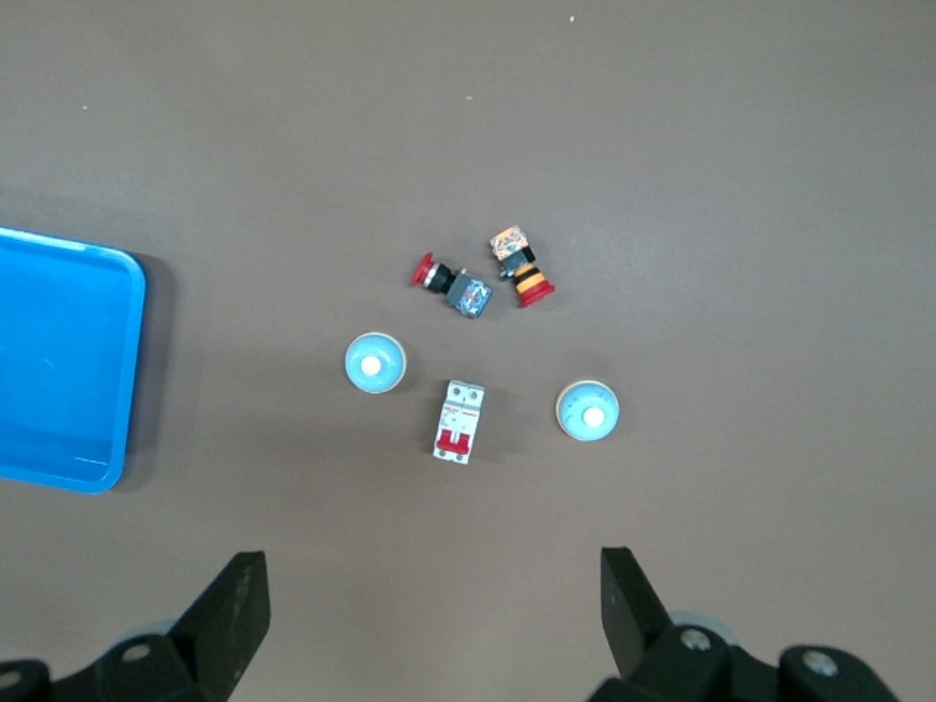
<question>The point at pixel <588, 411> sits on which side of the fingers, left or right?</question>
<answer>It's right for the point at pixel <588, 411>.</answer>
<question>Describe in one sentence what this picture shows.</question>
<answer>Seen from above, a grey surface holds a few small electrical-looking parts and two round light-blue objects with white centres, with a blue container at the left and black gripper fingers at the bottom.</answer>
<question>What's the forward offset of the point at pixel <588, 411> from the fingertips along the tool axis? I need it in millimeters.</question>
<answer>393 mm along the approach axis.</answer>
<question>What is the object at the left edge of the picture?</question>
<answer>It is a blue plastic tray.</answer>
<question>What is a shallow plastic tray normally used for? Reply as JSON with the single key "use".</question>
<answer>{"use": "holding or carrying small items"}</answer>
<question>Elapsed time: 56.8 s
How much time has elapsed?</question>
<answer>The elapsed time is 56.8 seconds.</answer>
